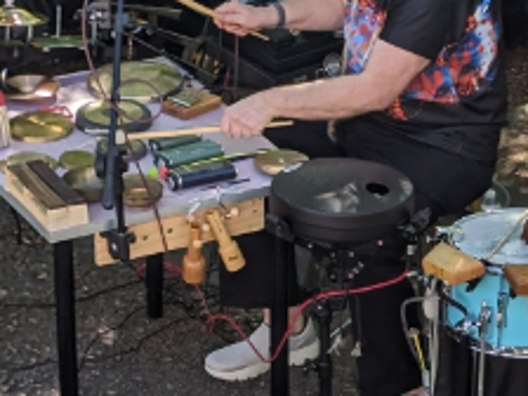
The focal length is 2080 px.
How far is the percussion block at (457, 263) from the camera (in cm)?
561.3
